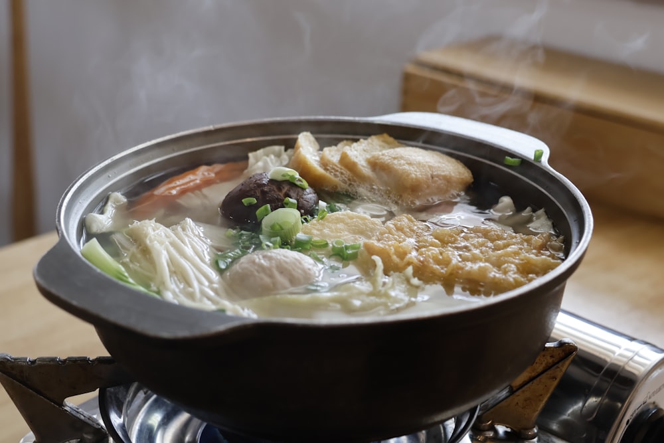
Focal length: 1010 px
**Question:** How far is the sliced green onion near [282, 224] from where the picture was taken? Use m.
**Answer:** 0.469 meters

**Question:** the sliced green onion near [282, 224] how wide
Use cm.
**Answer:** 1.9 centimeters

